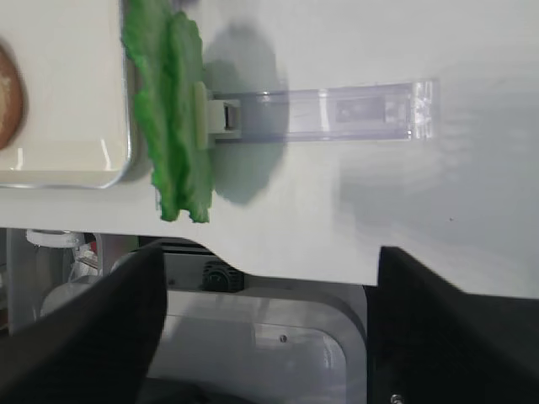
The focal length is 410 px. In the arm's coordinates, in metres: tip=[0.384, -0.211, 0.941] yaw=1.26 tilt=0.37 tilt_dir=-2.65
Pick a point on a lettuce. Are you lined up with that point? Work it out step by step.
Lettuce: pixel (173, 125)
Where the gripper would land: (332, 197)
Offset right in the image ≈ -0.063 m
Offset up in the image ≈ 0.045 m
Image right, in the arm's axes = (cos(yaw), sin(yaw)) = (cos(1.26), sin(1.26)) = (0.306, 0.952)
Image up, in the arm's axes = (-sin(yaw), cos(yaw)) = (-0.952, 0.306)
Move = offset right × image right + offset up × image up = -0.063 × (0.306, 0.952) + 0.045 × (-0.952, 0.306) = (-0.062, -0.046) m
New position = tip + move = (0.384, -0.211) + (-0.062, -0.046) = (0.322, -0.257) m
Length of the move = √((-0.062)² + (-0.046)²) = 0.077 m
Lined up (within 0.02 m)? 0.077 ≥ 0.02, so no
